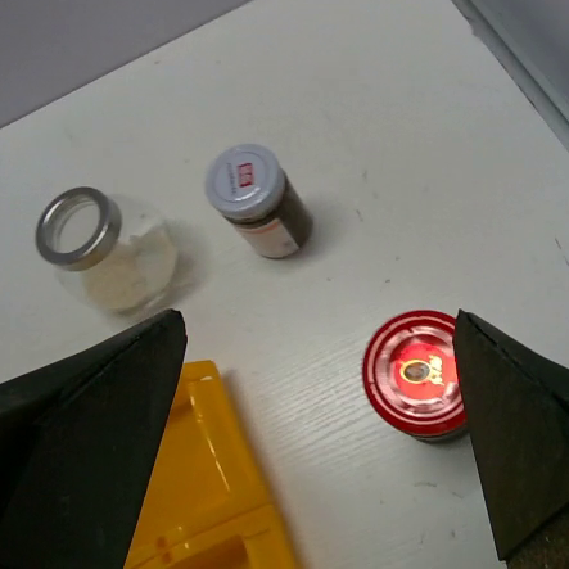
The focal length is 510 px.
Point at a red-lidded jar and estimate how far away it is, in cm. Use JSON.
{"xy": [409, 366], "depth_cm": 26.6}
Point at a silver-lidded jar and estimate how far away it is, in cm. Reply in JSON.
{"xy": [109, 247], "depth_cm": 39.4}
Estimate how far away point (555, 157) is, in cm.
43.7
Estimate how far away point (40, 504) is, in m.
0.078
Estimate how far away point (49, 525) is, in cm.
8.1
